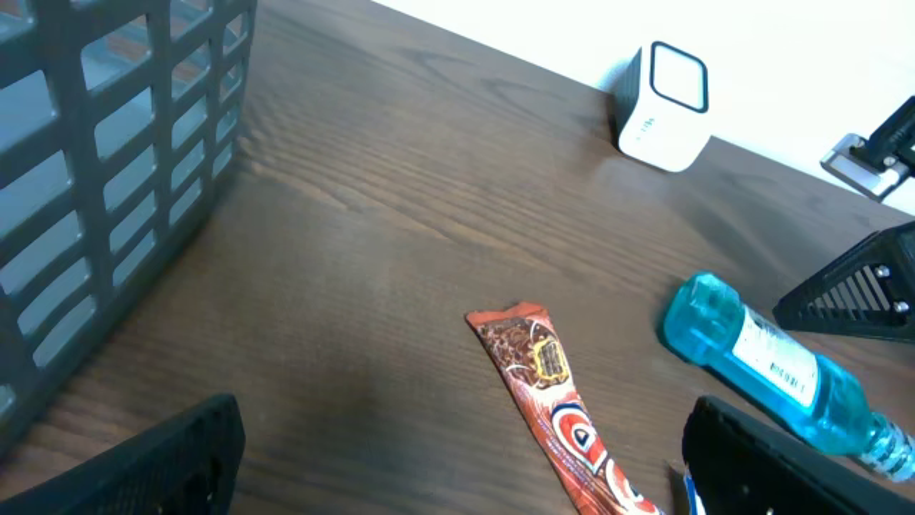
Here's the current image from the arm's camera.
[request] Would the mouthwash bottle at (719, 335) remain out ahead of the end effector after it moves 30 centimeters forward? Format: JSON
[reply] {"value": false}
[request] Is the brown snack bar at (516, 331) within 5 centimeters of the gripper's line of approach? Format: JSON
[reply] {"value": false}
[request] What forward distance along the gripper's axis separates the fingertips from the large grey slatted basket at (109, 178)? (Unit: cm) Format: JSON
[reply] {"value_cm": 6.5}
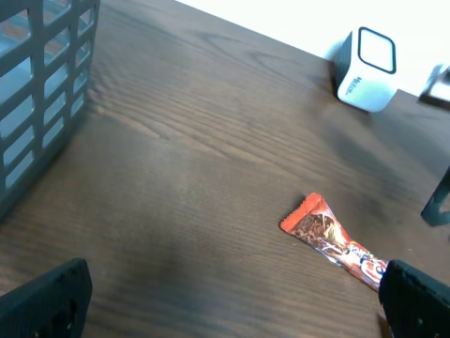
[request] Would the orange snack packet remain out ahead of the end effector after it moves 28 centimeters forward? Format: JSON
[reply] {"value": false}
